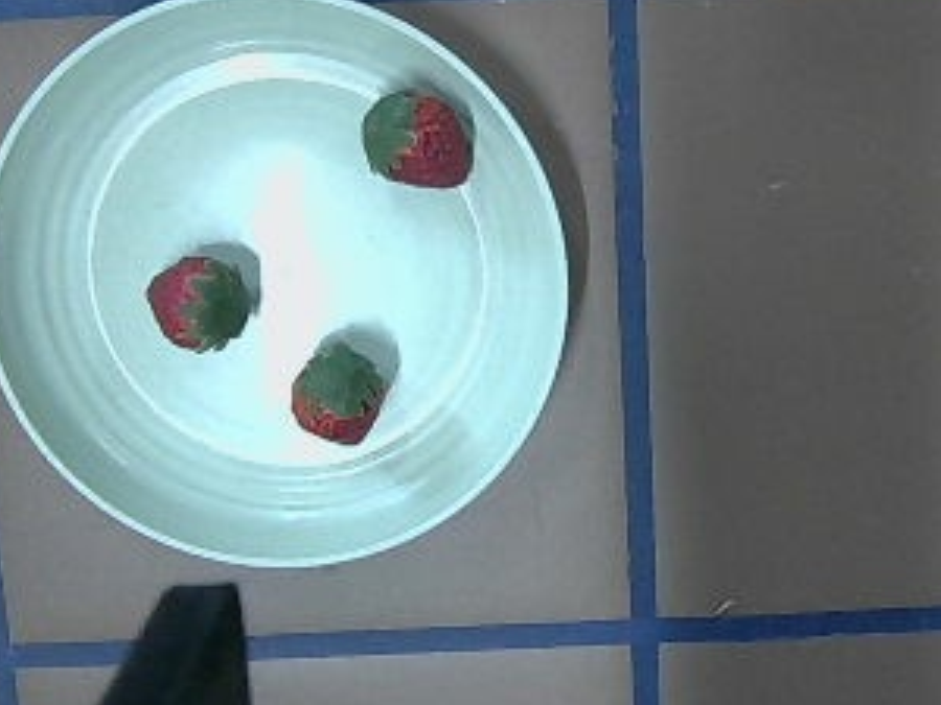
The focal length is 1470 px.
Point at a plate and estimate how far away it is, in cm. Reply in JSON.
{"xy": [196, 133], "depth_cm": 49.6}
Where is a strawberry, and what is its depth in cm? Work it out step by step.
Pixel: (412, 133)
Endpoints: (362, 139), (468, 139)
Size in pixels = 468 - 362 = 106 px
Actual size ~ 3.4 cm
Distance from the camera = focal length * actual size / size in pixels = 1470 * 3.4 / 106 = 47.2 cm
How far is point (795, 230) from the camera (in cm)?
50.7
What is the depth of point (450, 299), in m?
0.507
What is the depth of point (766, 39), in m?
0.495
